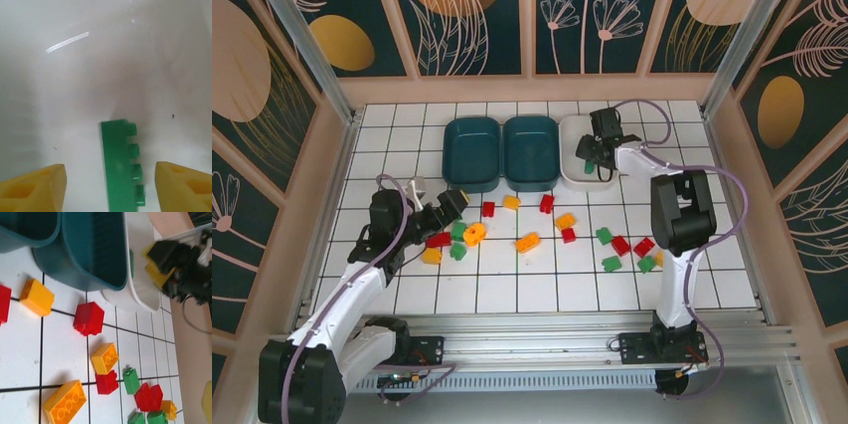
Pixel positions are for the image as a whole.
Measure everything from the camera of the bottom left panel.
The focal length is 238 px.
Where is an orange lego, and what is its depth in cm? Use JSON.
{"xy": [66, 403], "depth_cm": 28.7}
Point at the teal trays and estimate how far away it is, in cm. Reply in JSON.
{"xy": [90, 226], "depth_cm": 43.7}
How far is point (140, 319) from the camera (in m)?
0.571
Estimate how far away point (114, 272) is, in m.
0.395
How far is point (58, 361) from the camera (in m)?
0.316
